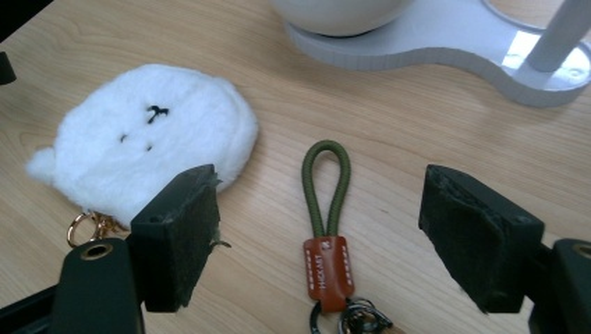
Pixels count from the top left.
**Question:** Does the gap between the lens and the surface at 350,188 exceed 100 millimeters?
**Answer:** yes

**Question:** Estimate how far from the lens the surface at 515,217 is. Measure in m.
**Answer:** 0.066 meters

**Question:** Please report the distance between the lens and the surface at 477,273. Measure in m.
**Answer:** 0.073 meters

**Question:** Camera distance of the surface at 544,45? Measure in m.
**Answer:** 0.187 meters

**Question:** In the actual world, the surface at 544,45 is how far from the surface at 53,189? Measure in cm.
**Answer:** 35.8 centimeters

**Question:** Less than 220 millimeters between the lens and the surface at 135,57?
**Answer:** no

